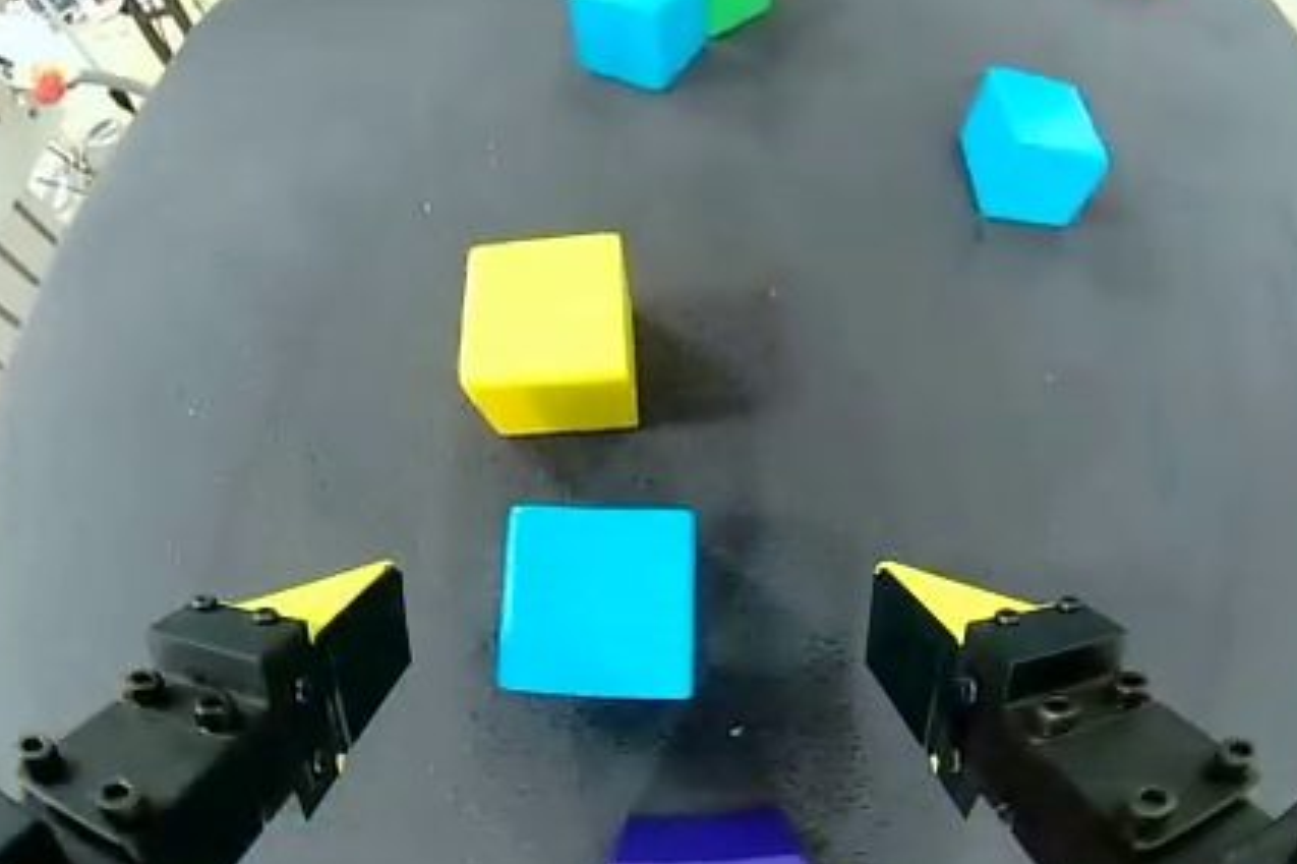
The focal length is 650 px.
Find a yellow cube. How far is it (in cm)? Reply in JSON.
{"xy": [550, 309], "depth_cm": 11.4}
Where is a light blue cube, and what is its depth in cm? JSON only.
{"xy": [1039, 157], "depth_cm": 13.6}
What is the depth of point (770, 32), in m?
0.196
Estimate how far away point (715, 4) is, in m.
0.184
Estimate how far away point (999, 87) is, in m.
0.143
